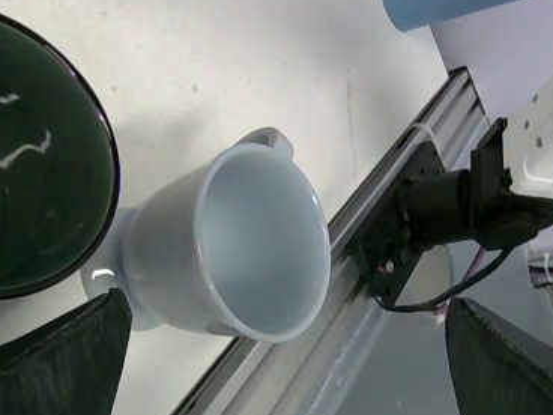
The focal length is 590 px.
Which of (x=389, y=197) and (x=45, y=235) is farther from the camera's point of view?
(x=389, y=197)

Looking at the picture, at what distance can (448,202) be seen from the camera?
1.605 feet

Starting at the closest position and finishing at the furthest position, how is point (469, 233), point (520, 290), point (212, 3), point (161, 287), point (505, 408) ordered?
point (505, 408) < point (161, 287) < point (212, 3) < point (469, 233) < point (520, 290)

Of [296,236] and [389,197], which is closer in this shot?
[296,236]

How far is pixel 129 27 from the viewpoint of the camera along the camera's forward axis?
1.126 feet

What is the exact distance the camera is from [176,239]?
0.235 meters

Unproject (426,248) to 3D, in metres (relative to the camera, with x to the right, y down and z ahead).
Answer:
(0.136, 0.038, 0.527)

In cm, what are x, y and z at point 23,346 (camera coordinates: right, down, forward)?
(-4.6, 2.5, 10.7)

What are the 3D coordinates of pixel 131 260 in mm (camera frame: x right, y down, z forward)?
(-66, 25, 272)

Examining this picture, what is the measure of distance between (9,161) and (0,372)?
6.60 inches

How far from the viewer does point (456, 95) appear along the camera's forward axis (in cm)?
70.1

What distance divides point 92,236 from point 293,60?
296 millimetres

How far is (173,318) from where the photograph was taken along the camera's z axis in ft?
0.865

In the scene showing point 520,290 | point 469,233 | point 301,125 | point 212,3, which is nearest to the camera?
point 212,3

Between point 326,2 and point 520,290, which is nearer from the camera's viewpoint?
point 326,2

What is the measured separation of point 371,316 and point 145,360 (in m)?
0.222

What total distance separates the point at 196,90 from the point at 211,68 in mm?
23

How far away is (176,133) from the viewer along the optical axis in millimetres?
355

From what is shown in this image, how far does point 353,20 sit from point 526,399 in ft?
1.633

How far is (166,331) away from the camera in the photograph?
0.323m

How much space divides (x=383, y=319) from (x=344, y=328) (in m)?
0.057

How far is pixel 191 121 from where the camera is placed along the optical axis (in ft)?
1.201

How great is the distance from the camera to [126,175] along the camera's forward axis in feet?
1.056
